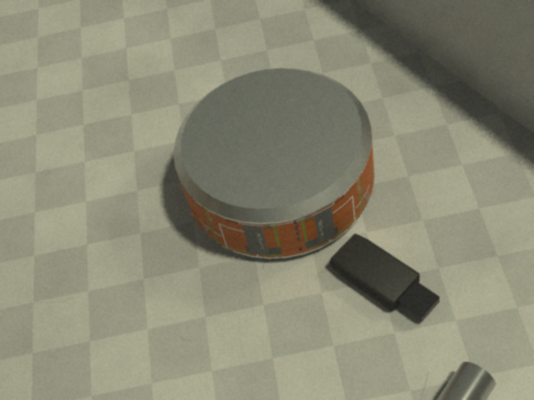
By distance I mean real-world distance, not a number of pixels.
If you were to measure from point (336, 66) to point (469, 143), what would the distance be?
0.081m

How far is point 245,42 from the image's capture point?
43.8cm

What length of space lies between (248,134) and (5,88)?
0.162m

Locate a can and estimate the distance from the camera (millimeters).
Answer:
(276,162), 343 millimeters

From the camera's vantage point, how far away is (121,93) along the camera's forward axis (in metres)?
0.429

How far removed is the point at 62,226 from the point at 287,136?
0.115 meters

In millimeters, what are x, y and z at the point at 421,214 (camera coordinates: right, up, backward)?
(67, -6, -360)

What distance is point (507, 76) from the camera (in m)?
0.368

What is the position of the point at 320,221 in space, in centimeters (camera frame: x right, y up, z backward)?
(2.2, -0.9, -33.8)

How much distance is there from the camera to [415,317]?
32.8 cm

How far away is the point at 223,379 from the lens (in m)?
0.328

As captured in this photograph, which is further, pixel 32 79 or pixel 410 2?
pixel 32 79

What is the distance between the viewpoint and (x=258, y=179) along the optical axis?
339 millimetres

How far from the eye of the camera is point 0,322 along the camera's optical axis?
0.358 meters

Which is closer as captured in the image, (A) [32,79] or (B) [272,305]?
(B) [272,305]

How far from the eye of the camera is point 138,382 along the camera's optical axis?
0.332 metres

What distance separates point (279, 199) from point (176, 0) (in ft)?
0.600

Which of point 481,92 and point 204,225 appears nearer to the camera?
point 204,225
